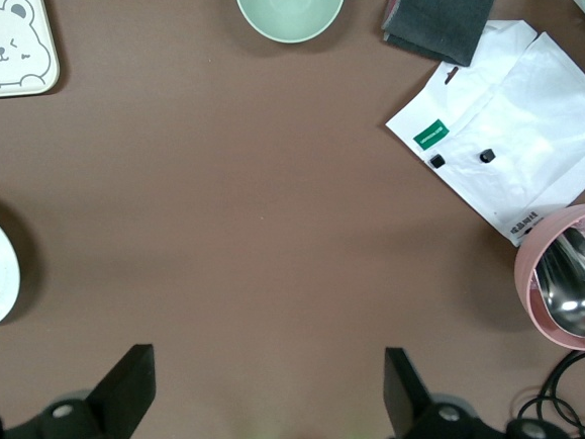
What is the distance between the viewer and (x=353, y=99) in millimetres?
496

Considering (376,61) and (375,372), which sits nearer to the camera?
(376,61)

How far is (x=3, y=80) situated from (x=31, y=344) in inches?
15.27

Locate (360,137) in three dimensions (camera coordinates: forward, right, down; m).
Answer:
(0.510, 0.089, -0.108)

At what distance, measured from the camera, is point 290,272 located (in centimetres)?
56.9

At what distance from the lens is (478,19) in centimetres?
45.6

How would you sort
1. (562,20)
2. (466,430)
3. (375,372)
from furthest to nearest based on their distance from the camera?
(375,372) → (562,20) → (466,430)

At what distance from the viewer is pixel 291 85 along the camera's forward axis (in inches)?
19.33

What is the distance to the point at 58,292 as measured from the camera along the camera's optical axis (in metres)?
0.58

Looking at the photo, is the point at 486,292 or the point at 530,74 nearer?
the point at 530,74

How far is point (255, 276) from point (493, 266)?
0.35 m

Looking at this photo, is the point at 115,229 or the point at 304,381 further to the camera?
the point at 304,381

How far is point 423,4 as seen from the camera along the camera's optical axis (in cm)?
44.4

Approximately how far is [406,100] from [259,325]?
38.3 centimetres

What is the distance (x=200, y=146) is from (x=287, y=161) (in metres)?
0.12

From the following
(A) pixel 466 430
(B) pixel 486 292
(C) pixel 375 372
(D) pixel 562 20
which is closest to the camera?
(A) pixel 466 430

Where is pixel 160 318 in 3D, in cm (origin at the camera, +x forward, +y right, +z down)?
(59.2, -19.9, 14.8)

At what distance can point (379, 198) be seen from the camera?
536mm

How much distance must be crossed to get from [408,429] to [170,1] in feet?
1.66

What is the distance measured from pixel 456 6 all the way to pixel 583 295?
15.76 inches

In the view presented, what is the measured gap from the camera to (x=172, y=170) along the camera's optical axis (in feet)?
1.72

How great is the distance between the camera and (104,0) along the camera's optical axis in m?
0.46

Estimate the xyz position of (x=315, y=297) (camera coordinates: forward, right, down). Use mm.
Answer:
(582, 35, 116)
